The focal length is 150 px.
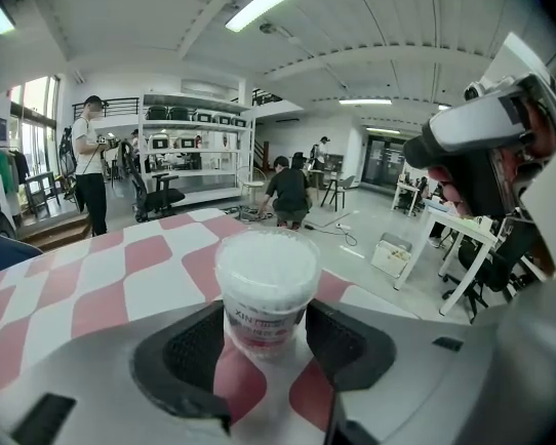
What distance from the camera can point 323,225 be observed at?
2.476 m

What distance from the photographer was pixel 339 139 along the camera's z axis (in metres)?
4.974

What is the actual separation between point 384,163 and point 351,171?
70.88 inches

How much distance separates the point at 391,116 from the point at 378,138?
172.8cm

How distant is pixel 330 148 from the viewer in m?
5.166

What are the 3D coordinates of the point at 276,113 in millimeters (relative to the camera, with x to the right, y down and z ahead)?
(-14, -4077, 5129)

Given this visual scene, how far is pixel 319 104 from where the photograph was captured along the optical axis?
431.8 cm

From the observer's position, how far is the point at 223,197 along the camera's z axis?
2.857m

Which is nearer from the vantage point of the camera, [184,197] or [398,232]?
[184,197]

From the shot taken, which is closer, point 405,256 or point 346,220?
point 405,256

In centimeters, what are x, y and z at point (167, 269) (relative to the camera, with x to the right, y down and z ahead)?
(-13.2, 5.6, 15.6)

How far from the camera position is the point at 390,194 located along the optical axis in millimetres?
5756

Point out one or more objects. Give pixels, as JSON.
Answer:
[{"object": "cotton swab container", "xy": [266, 275]}]

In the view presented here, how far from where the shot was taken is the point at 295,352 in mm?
96

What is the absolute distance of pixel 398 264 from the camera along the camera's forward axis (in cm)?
133.2

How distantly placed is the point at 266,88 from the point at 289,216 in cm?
356.0

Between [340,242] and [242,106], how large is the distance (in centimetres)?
289.9

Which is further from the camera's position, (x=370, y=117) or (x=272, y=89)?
(x=370, y=117)
